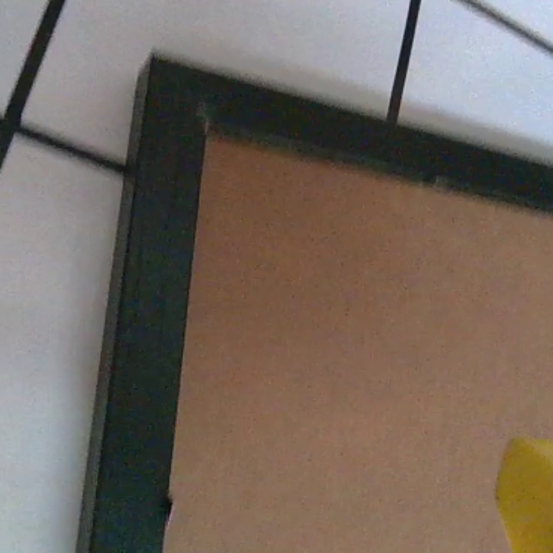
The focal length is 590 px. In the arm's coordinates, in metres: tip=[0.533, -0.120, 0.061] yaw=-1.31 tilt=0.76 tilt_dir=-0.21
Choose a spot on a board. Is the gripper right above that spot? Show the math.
Board: at (411, 382)
Where the gripper would land: (148, 438)
Offset right in the image ≈ 0.078 m
Offset up in the image ≈ 0.011 m
Image right, in the arm's axes = (cos(yaw), sin(yaw)) = (cos(-1.31), sin(-1.31)) = (0.258, -0.966)
Image up, in the arm's axes = (-sin(yaw), cos(yaw)) = (0.966, 0.258)
Move = offset right × image right + offset up × image up = 0.078 × (0.258, -0.966) + 0.011 × (0.966, 0.258) = (0.031, -0.073) m
Target = tip + move = (0.533, -0.120) + (0.031, -0.073) = (0.564, -0.193) m
Length of the move = √(0.031² + (-0.073)²) = 0.079 m
Lined up (within 0.02 m)? 0.079 ≥ 0.02, so no
